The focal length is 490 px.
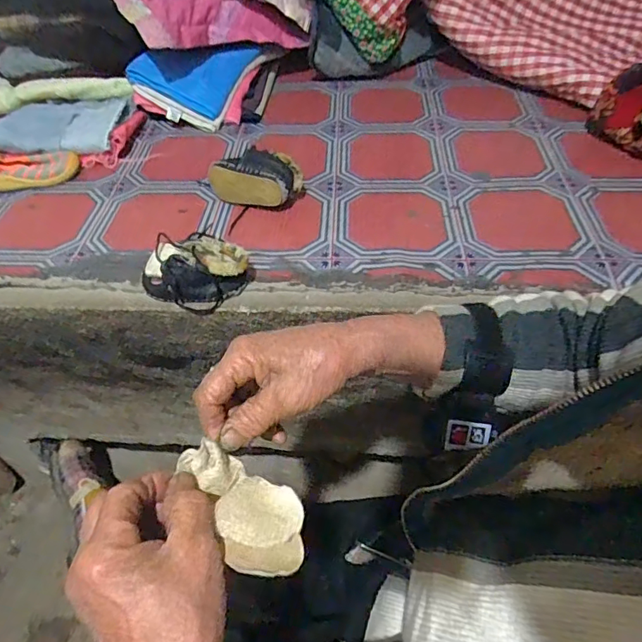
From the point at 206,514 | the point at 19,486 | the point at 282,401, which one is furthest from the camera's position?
the point at 19,486

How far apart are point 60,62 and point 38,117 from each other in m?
0.129

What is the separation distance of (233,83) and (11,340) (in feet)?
1.834

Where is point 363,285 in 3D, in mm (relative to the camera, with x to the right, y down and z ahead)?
(51, -42, 580)

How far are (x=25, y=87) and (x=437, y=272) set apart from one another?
831 mm

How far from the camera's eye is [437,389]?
36.8 cm

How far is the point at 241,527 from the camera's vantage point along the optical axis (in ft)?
0.954

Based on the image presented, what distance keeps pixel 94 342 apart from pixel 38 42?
0.596m

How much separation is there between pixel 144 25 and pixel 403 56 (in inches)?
18.92

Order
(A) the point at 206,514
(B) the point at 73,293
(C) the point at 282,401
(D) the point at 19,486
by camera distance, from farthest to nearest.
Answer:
(D) the point at 19,486 > (B) the point at 73,293 > (C) the point at 282,401 > (A) the point at 206,514

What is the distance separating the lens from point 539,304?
0.372 metres

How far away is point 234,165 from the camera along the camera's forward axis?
2.182 feet

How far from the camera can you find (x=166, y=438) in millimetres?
864

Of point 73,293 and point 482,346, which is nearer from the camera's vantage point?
point 482,346

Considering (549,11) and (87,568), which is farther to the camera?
(549,11)

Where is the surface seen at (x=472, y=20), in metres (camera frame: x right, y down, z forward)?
(0.276, -0.549, 0.892)

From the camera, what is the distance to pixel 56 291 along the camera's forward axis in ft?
1.951

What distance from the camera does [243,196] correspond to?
0.680 meters

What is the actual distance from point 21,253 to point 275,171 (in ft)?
1.141

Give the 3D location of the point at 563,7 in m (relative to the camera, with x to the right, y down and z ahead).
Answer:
(0.457, -0.591, 0.919)

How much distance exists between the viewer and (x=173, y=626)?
9.27 inches

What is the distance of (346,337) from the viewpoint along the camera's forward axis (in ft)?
1.096
